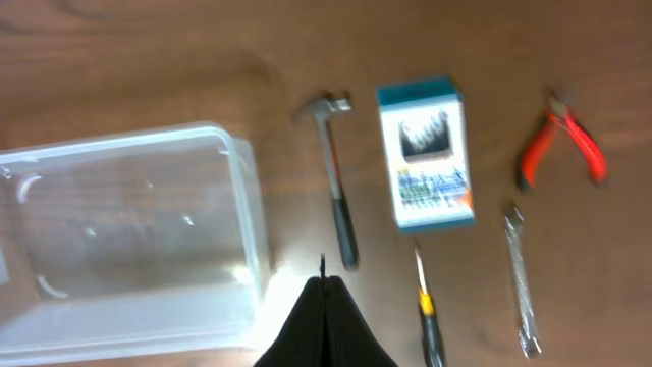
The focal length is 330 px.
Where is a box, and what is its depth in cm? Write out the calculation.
Location: (420, 105)
Edge pixels: (417, 82), (437, 227)
Size in pixels = sqrt((437 - 417)^2 + (227 - 82)^2) = 146 px
True size: about 14.9 cm
Distance from the camera = focal length * true size / size in pixels = 330 * 14.9 / 146 = 33.7 cm
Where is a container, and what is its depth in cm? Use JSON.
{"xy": [134, 258], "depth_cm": 38.2}
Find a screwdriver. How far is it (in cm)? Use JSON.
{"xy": [433, 343], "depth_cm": 35.3}
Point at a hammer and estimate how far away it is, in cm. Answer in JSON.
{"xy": [327, 106], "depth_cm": 33.3}
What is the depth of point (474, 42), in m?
0.329
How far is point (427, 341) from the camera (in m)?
0.357
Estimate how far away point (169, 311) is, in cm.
38.7
